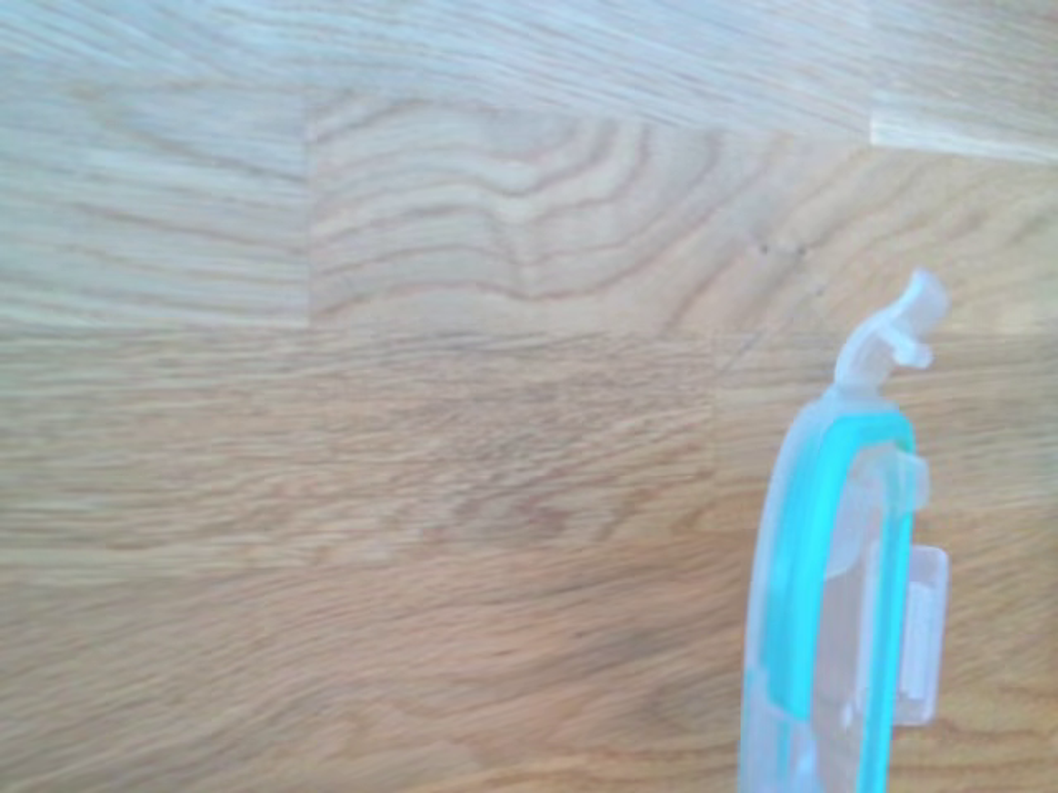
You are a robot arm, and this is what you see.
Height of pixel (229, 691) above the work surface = 0.0 cm.
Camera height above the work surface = 21.3 cm.
